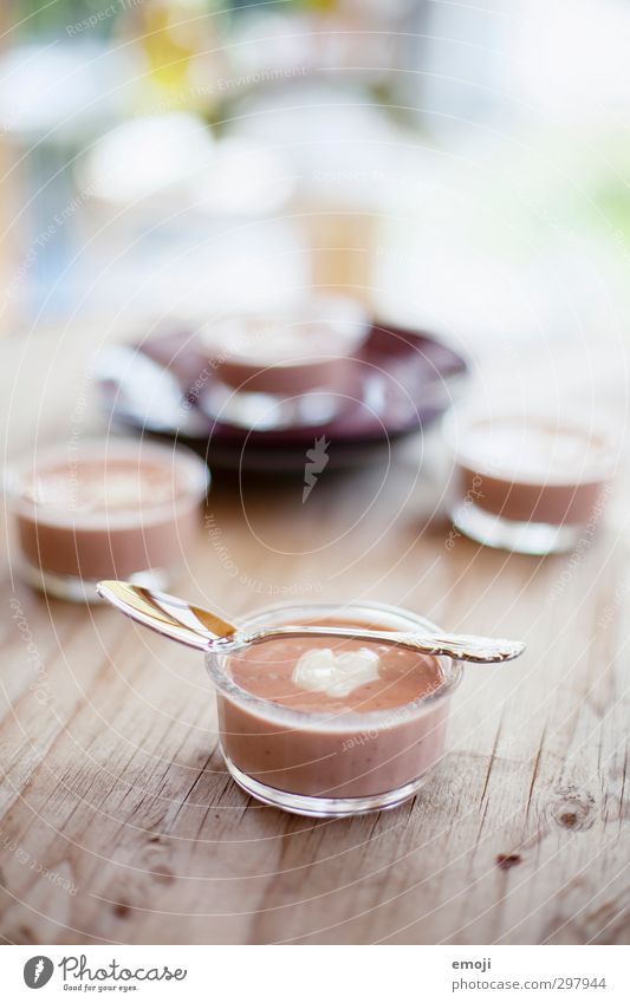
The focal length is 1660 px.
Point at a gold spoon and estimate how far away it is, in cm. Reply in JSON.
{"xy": [231, 634], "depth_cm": 56.0}
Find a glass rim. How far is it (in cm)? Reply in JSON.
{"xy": [342, 717], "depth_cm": 51.0}
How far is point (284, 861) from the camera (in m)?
0.500
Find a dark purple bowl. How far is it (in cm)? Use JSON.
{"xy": [352, 436], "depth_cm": 71.4}
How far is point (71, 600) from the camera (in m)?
0.646
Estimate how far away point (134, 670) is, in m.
0.598
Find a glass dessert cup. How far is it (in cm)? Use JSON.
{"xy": [329, 737], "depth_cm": 50.9}
